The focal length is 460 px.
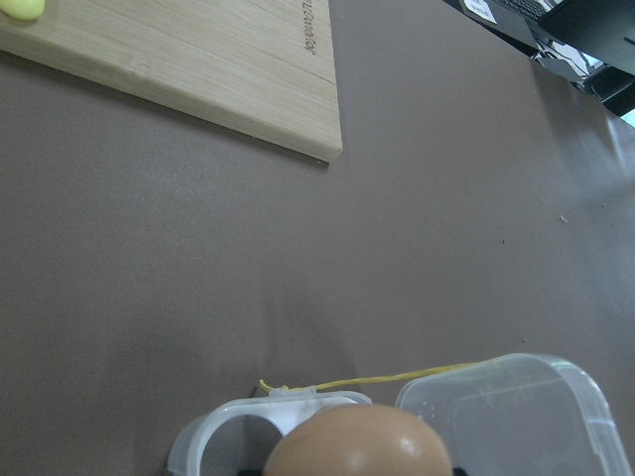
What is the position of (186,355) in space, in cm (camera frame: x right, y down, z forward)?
(-6.5, 5.7, 22.8)

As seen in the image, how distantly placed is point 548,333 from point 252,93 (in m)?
0.33

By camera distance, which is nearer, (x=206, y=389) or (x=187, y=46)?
(x=206, y=389)

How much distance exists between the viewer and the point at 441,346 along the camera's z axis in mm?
334

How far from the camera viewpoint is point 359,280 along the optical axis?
315 millimetres

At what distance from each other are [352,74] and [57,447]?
0.35 metres

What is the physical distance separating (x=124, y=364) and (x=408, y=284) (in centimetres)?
20.4

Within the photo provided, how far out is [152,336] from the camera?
0.22 meters

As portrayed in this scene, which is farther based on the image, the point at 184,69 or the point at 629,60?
the point at 629,60

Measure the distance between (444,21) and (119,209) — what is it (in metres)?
0.49

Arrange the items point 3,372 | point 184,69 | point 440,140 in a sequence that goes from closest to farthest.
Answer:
point 3,372
point 184,69
point 440,140

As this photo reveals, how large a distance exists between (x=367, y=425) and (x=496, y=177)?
1.323 feet

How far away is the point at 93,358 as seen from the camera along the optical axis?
20.4 centimetres

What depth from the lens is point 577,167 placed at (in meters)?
0.62

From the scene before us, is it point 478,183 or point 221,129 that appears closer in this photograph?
point 221,129

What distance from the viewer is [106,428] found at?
0.644 ft

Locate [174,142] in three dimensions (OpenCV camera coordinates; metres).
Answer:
(-0.085, -0.058, 0.274)

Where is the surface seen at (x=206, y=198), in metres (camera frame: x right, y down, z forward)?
(-0.065, -0.025, 0.271)

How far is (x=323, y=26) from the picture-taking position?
0.38 metres

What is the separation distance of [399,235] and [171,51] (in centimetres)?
20.3

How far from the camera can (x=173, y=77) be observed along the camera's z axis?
10.66 inches

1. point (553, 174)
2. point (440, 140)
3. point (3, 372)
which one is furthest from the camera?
point (553, 174)

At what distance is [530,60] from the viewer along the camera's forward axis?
690mm
